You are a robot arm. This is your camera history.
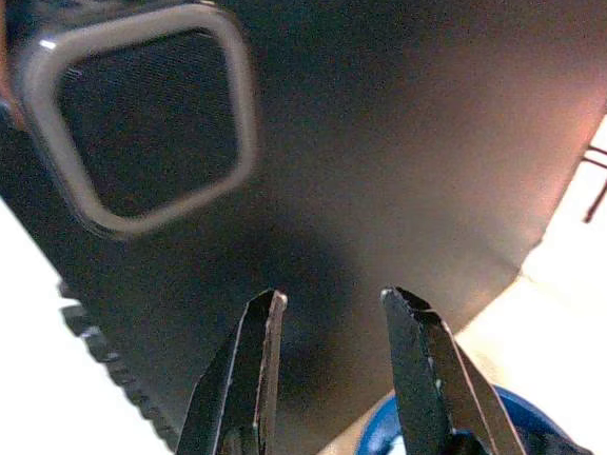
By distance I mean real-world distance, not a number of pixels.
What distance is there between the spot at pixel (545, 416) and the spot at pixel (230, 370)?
About 641 mm
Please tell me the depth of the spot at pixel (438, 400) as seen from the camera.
About 73 mm
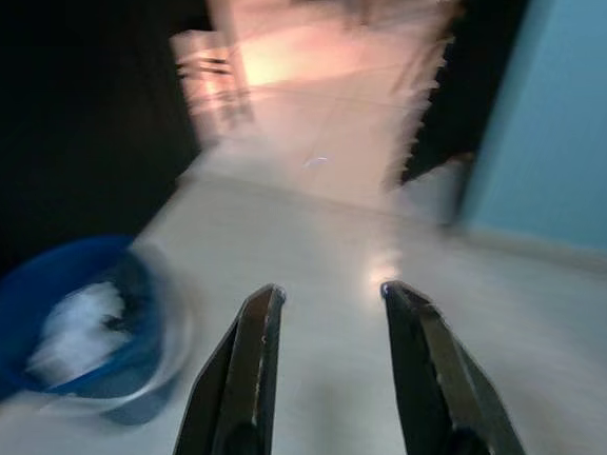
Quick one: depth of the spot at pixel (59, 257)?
About 843 mm
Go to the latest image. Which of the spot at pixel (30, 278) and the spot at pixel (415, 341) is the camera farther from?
The spot at pixel (30, 278)
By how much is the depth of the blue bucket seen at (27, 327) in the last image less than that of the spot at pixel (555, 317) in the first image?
146 mm
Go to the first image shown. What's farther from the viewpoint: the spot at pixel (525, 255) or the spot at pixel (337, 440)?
The spot at pixel (525, 255)
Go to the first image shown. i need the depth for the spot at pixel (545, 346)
About 899 mm
